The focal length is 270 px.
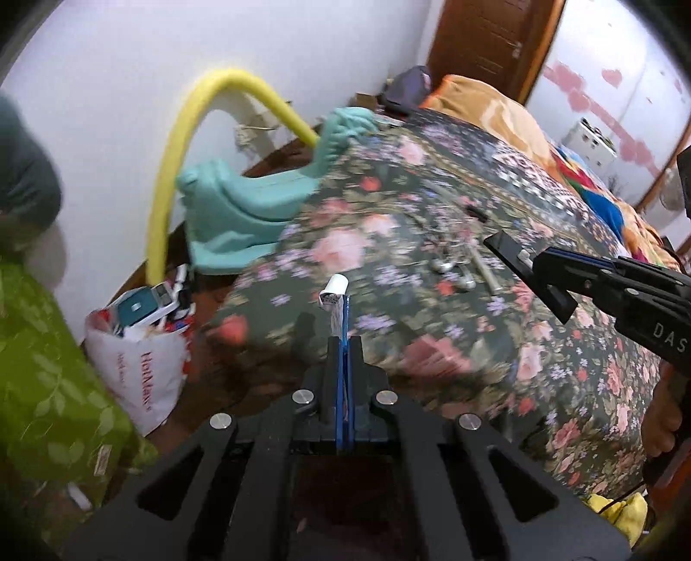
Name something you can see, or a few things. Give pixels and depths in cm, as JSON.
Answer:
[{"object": "floral bedspread", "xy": [432, 268], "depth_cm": 27.3}, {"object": "white shopping bag", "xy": [143, 370], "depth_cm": 43.3}]

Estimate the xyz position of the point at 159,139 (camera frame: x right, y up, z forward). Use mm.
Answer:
(-498, 371, 504)

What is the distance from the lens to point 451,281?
265mm

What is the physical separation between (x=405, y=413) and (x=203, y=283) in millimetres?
817

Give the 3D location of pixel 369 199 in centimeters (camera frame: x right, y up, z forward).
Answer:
(2.9, 9.7, 31.7)

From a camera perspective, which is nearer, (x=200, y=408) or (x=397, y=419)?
(x=397, y=419)

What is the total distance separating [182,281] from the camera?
0.70 meters

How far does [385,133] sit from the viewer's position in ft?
1.28

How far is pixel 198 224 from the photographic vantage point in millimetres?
618

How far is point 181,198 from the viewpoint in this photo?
0.56 m

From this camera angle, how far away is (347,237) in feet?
0.87

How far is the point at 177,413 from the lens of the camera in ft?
1.74

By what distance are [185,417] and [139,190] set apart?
0.62 m

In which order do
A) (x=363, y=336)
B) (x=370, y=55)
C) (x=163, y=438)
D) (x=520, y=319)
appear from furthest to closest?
(x=370, y=55) > (x=163, y=438) > (x=520, y=319) > (x=363, y=336)

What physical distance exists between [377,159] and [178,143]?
22.06 inches

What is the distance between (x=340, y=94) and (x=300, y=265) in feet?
4.67

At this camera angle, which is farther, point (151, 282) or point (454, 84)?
point (151, 282)

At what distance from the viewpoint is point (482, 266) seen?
0.28 meters
